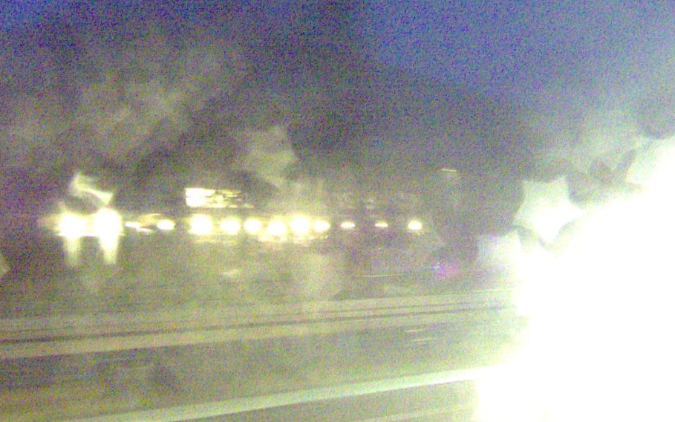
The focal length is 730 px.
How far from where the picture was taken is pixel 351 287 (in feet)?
25.4

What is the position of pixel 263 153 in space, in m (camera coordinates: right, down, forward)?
(-3.99, -2.93, 38.89)

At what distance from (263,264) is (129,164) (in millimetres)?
9960

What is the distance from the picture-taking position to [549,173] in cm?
7658

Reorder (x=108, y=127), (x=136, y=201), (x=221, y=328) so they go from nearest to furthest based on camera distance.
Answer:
(x=221, y=328) → (x=108, y=127) → (x=136, y=201)

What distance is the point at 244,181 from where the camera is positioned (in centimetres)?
4102

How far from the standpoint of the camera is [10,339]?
16.7ft

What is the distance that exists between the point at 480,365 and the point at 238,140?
28.1 metres

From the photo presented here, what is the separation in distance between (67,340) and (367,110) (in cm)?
3559

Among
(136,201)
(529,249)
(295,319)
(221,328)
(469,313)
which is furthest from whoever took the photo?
(529,249)

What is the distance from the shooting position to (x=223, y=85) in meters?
37.2

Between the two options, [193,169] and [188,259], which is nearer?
[188,259]

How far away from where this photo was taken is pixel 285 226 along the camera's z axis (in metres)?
45.0

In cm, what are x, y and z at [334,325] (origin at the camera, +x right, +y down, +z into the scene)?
(-4, 106, 714)

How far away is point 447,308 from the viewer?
826 cm

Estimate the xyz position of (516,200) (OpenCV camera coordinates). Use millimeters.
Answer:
(16323, -876, 72240)

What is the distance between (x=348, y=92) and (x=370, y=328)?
25.7 feet

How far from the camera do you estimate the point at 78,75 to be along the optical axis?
4535 cm

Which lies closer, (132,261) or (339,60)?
(339,60)

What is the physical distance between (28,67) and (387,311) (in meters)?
28.7

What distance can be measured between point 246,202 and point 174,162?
454 centimetres

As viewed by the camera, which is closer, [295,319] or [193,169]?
[295,319]

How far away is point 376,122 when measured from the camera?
131ft
